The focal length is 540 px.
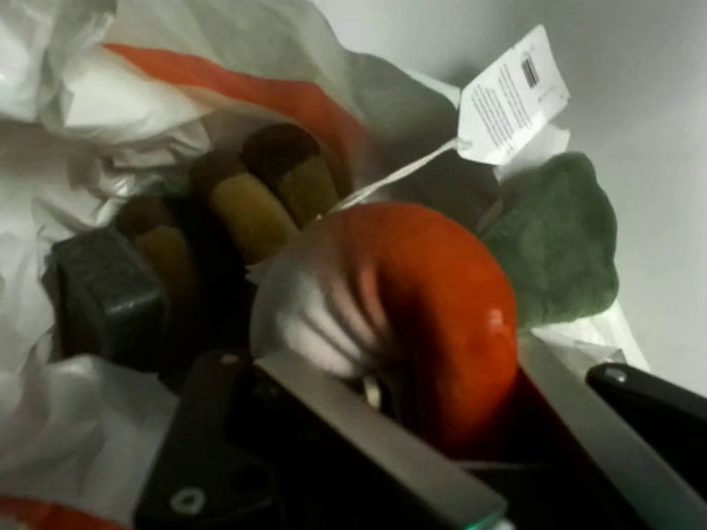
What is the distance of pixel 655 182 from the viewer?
0.222 meters

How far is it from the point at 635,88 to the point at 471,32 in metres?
0.066

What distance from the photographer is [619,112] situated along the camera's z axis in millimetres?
212

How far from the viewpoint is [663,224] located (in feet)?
0.749

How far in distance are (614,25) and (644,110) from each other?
35mm

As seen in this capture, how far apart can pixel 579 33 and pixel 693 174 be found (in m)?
0.073

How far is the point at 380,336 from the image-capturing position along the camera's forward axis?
11.8cm

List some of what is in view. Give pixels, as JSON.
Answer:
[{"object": "grey block", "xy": [109, 291]}, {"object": "printed tag", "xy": [514, 96]}, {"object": "cord", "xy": [403, 171]}]

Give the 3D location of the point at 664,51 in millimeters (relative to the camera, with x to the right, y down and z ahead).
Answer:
(115, -79, 200)

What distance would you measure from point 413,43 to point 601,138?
0.084 m

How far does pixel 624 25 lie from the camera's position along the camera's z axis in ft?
0.648

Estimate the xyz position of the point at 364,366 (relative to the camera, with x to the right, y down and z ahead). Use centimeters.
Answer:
(0.3, 2.3, 11.9)

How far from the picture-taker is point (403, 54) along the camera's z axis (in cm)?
21.6

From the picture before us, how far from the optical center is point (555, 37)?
0.667ft

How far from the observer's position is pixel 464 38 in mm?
208
